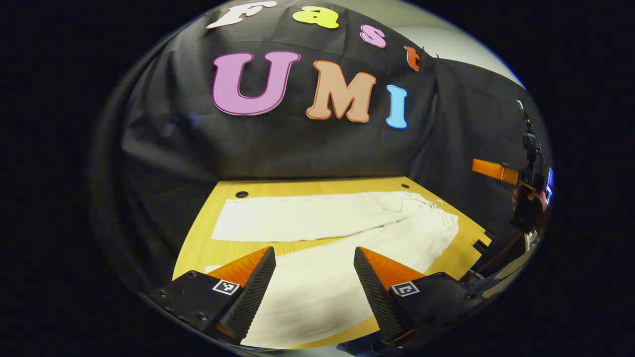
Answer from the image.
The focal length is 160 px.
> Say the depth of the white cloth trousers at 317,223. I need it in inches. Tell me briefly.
About 18.1 in from the camera.
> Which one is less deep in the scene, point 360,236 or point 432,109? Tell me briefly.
Closer: point 360,236
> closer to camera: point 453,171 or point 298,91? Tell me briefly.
It's point 298,91.
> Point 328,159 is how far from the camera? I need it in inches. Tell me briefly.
About 27.4 in.
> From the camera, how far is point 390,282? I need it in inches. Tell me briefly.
Around 3.1 in.
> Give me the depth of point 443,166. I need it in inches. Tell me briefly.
I'd estimate 27.0 in.
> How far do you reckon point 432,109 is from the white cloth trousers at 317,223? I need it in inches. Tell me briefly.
That's roughly 34.0 in.
